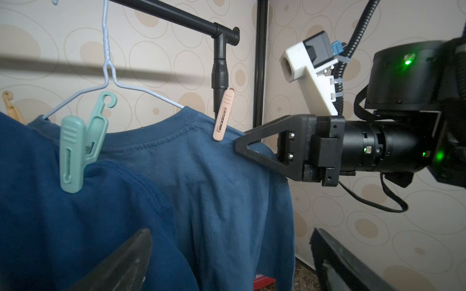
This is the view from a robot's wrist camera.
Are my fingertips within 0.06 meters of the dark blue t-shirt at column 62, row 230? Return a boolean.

false

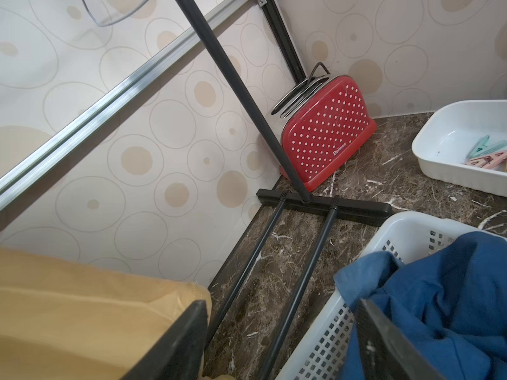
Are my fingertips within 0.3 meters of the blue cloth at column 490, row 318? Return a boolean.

true

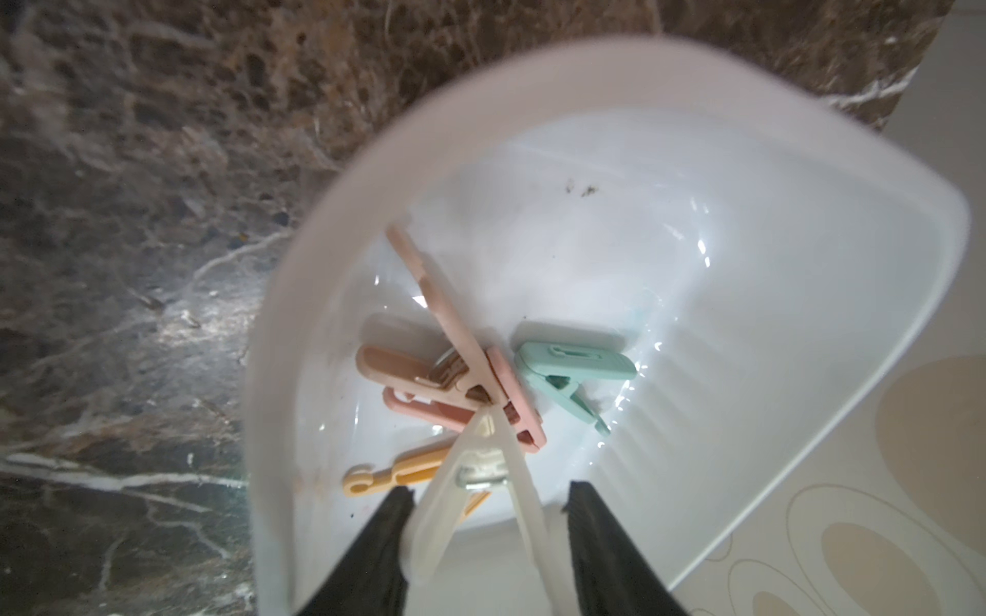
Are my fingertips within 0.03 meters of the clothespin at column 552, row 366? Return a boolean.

false

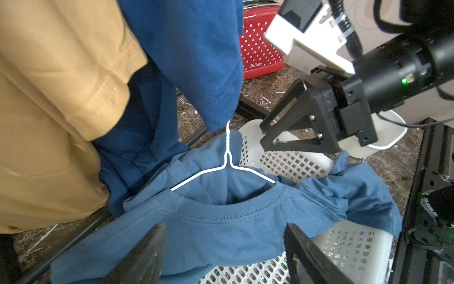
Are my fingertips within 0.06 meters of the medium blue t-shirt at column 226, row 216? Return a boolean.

false

